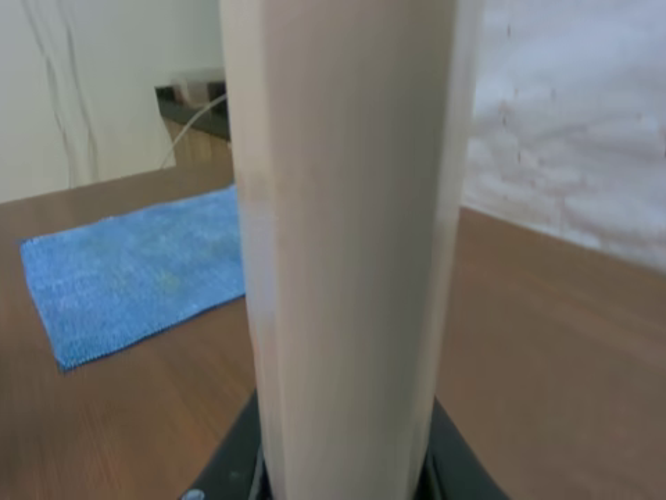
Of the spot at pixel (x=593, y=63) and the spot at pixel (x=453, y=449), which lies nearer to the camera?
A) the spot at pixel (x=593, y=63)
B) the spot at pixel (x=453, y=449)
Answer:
B
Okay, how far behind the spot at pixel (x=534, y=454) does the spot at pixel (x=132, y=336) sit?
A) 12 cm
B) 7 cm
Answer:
A
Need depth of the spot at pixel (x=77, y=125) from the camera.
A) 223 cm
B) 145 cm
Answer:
B
